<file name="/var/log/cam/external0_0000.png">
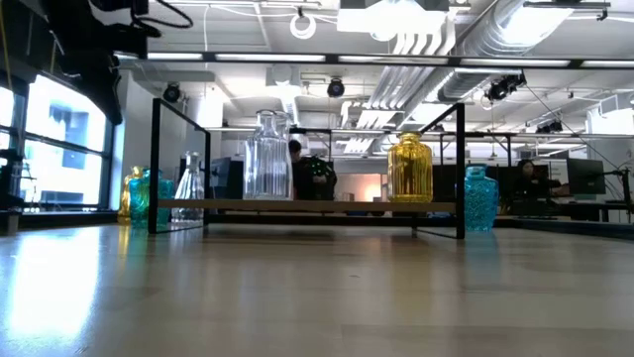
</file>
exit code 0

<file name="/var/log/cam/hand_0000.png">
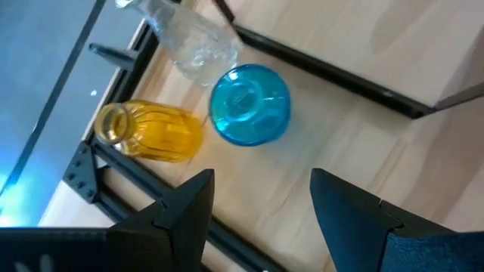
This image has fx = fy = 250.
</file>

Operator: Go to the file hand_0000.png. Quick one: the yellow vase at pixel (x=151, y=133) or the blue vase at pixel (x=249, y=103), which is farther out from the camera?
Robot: The yellow vase
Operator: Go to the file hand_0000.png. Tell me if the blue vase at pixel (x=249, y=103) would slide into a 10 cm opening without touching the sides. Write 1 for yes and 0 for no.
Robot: 1
